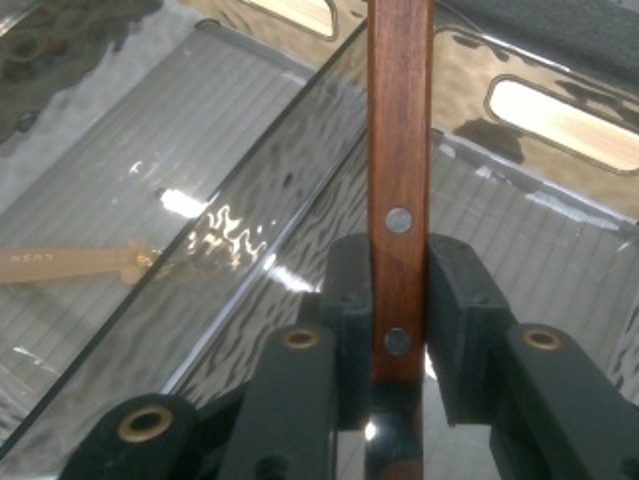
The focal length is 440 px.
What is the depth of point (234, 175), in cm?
17.5
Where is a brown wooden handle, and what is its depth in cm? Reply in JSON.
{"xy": [396, 23], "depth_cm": 8.7}
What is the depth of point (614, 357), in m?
0.21
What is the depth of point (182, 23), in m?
0.30
